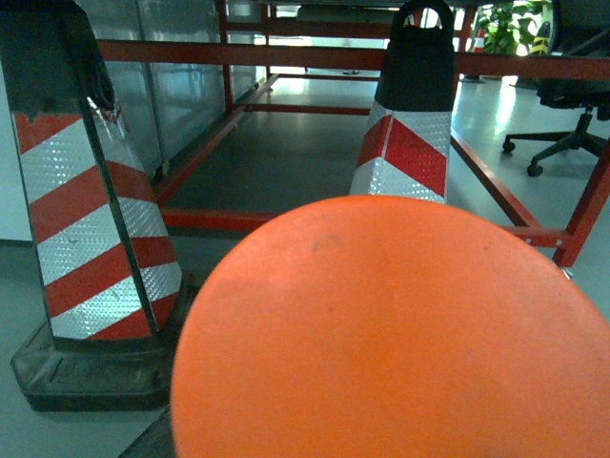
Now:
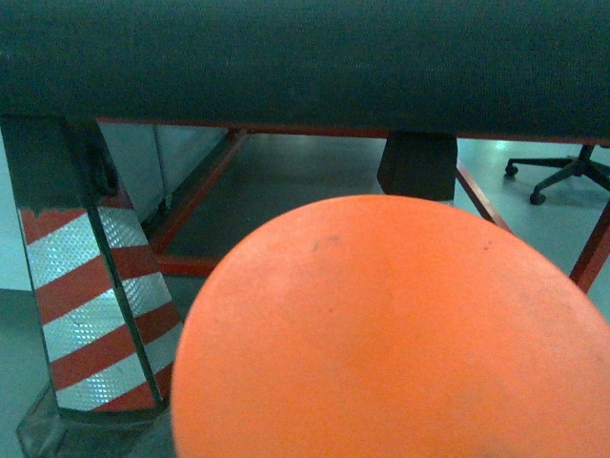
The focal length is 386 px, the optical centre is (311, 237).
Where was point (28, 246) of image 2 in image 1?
[22, 156]
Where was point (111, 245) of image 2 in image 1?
[107, 157]
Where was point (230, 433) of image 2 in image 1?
moved
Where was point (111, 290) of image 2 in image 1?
[106, 205]
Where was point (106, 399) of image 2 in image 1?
[101, 326]
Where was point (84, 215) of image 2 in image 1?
[79, 120]
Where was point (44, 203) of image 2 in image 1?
[39, 107]
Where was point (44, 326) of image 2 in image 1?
[38, 246]
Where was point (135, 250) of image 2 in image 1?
[131, 172]
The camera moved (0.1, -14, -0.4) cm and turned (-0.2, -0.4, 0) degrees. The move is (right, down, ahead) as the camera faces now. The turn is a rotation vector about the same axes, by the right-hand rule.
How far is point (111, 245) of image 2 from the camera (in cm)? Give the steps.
In image 1: (107, 157)
Lens distortion: small
Without the rotation = (107, 157) rotated by (0.2, 0.4, 0) degrees = (110, 156)
Shift in y = 156 − 245 = -89 px
Pixels from centre = 156 − 237 = -81 px
Depth = (focal length × move down − pixels from centre × move ahead) ÷ shift = (386 × (-14) − (-81) × (-0.4)) ÷ (-89) = (-5404 − 32.4) ÷ (-89) = -5436.4 ÷ (-89) = 61.1 cm
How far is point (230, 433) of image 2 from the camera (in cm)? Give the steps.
In image 1: it moved, so can't triangulate
Depth ≈ 6.4 cm
